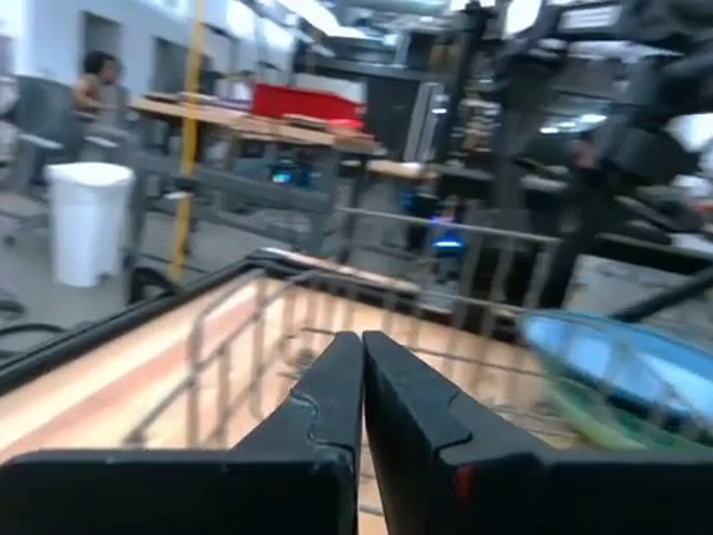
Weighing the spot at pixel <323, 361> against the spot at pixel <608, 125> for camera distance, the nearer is the spot at pixel <323, 361>.
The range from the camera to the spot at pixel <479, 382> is 602 mm.
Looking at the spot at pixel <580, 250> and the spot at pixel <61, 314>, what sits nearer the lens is the spot at pixel <580, 250>.
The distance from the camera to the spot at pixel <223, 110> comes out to 2729 mm.
